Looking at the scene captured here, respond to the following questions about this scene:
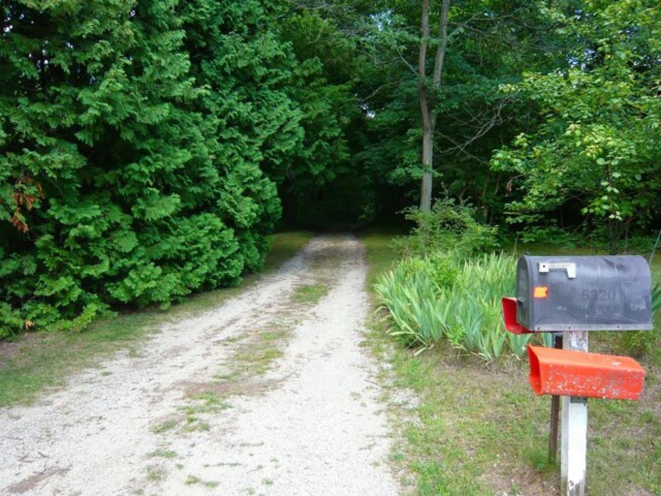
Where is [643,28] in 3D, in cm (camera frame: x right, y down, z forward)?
(383, -268, 598)

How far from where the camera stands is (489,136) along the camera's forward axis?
19.9 m

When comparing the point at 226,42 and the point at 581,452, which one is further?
the point at 226,42

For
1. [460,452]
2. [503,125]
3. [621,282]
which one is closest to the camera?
[621,282]

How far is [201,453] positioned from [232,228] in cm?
773

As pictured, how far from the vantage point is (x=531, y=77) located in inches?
253

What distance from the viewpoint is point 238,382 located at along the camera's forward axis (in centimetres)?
550

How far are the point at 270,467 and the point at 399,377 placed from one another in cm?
232

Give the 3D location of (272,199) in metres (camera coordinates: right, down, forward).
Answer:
(-1.49, -1.25, 12.55)

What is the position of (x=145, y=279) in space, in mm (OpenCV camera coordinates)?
(-3213, 551, 8508)

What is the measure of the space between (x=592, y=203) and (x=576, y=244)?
8.44 ft

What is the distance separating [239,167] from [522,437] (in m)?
9.06

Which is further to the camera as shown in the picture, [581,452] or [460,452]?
[460,452]

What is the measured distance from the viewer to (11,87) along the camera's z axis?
23.5ft

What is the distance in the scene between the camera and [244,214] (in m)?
11.3

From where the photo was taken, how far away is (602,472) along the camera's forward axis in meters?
3.47

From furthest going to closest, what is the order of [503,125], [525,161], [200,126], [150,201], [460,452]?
[503,125]
[200,126]
[150,201]
[525,161]
[460,452]

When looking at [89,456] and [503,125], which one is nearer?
[89,456]

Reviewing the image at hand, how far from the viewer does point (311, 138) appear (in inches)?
578

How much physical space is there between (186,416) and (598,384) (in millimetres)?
3497

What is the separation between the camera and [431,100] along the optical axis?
1686cm

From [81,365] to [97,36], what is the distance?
4.87m

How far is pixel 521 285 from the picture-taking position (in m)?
3.16
